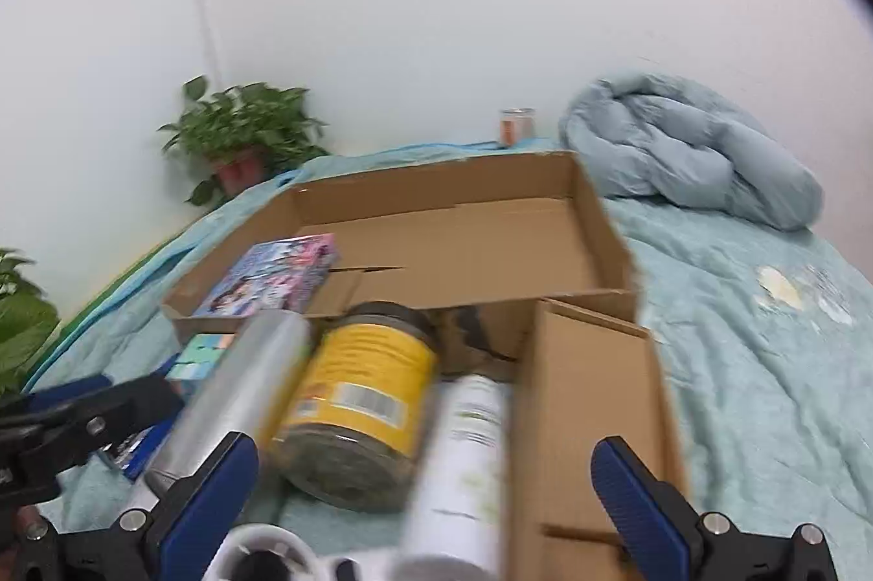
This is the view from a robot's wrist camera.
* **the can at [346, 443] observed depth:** 171 mm
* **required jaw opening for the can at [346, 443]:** 65 mm
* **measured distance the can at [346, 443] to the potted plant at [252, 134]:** 845 mm
